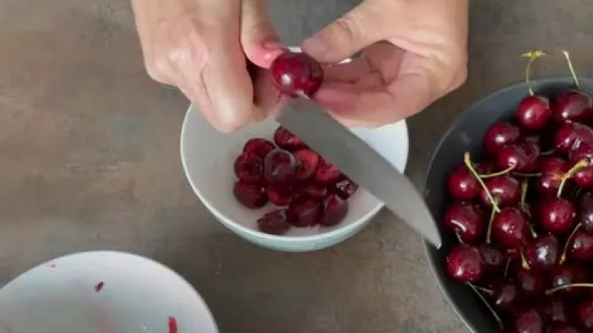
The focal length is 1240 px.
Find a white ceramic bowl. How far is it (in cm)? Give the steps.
Pixel: (242, 220)
Edge pixels: (186, 170), (401, 171)
Size in pixels = √((401 - 186)² + (171 - 170)²) = 215 px
Physical size ≈ 12.4 cm
Distance from the camera = focal length · physical size / size in pixels = 1240 · 12.4 / 215 = 71.5 cm
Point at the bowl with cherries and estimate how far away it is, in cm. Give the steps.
Pixel: (283, 173)
Edge pixels: (182, 155), (403, 170)
Size in pixels = √((403 - 182)² + (170 - 155)²) = 222 px
Physical size ≈ 12.7 cm
Distance from the camera = focal length · physical size / size in pixels = 1240 · 12.7 / 222 = 70.9 cm
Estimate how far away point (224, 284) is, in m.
0.72
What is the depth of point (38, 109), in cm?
77.3
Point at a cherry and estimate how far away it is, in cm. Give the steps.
Pixel: (296, 74)
Edge pixels: (270, 66), (321, 81)
Size in pixels = √((321 - 270)² + (81 - 66)²) = 53 px
Physical size ≈ 2.6 cm
Distance from the camera = focal length · physical size / size in pixels = 1240 · 2.6 / 53 = 60.8 cm
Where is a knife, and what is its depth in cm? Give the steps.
Pixel: (359, 163)
Edge pixels: (287, 103), (441, 242)
Size in pixels = √((441 - 287)² + (242 - 103)²) = 207 px
Physical size ≈ 10.1 cm
Distance from the camera = focal length · physical size / size in pixels = 1240 · 10.1 / 207 = 60.5 cm
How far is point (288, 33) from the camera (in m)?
0.80
